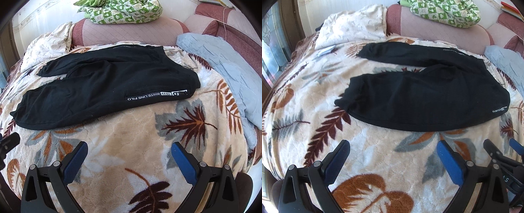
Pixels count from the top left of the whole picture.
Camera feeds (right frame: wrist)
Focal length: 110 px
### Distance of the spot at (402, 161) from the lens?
14.5 cm or so.

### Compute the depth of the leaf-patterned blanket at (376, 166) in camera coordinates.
Maybe 14.0 cm.

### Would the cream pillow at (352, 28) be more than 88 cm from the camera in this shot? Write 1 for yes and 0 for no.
0

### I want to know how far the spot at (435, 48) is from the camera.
Roughly 37.0 cm.

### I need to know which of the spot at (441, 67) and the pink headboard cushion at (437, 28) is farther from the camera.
The pink headboard cushion at (437, 28) is more distant.

